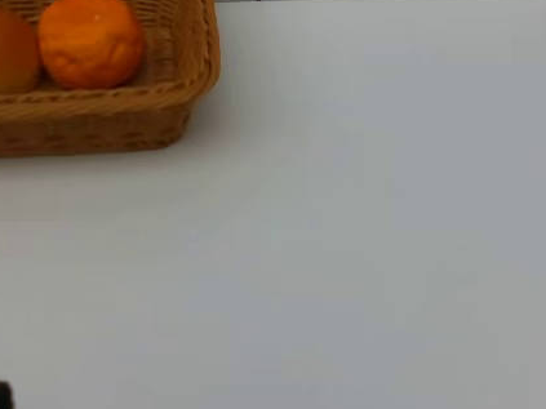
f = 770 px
Depth estimate for the tan basket at pixel (63,125), please. [mm] Digits only.
497
Tell me how far it is between the tan basket at pixel (63,125) and the surface at (502,302). [mm] Digits only.
289
What's the distance to the surface at (302,379) from the camera position? [mm] Digits only.
412
Could you estimate how far the surface at (457,152) is from the camera? [mm] Digits only.
528
Which is at less depth: the surface at (306,41) or the surface at (502,302)?
surface at (502,302)
How far from the surface at (302,379) is the surface at (52,372)? [mm] Digits only.
134
Distance of the surface at (52,372) from the lens? [mm] Digits only.
418
What is the Euclidean distance between the surface at (9,350) and the surface at (306,41)? [mm] Digits only.
327
